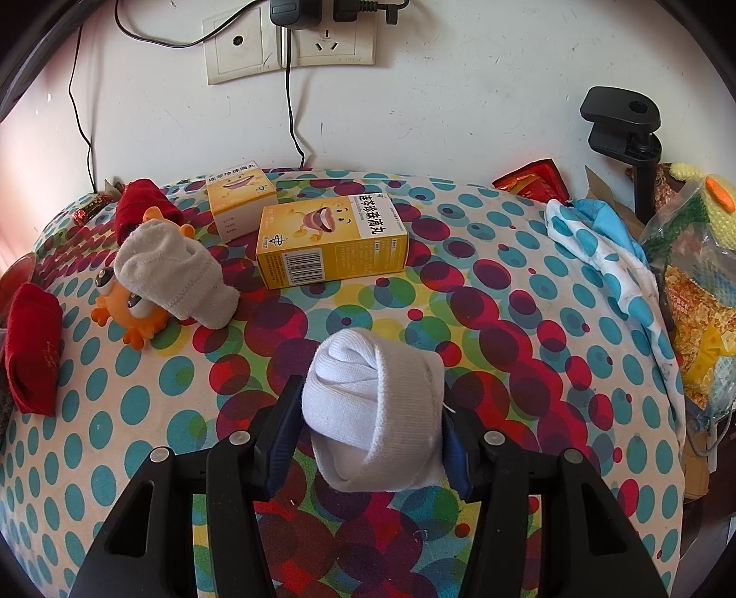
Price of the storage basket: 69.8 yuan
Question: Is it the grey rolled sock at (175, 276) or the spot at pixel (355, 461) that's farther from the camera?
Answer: the grey rolled sock at (175, 276)

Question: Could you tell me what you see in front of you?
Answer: My black gripper is around a rolled white sock above a colourful dotted cloth, with yellow boxes, an orange toy and other rolled fabric items behind it and a wall with sockets at the back.

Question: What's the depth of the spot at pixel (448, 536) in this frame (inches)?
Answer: 3.3 inches

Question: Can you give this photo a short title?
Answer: Gripper Holding a Rolled Sock

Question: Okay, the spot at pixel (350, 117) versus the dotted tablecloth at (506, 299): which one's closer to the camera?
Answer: the dotted tablecloth at (506, 299)

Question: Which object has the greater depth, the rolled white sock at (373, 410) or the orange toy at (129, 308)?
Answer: the orange toy

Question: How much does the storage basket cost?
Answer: The storage basket costs 69.8 yuan.

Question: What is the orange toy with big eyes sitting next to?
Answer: It is next to a light grey rolled-up sock, which partly covers it.

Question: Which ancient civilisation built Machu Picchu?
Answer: The Inca

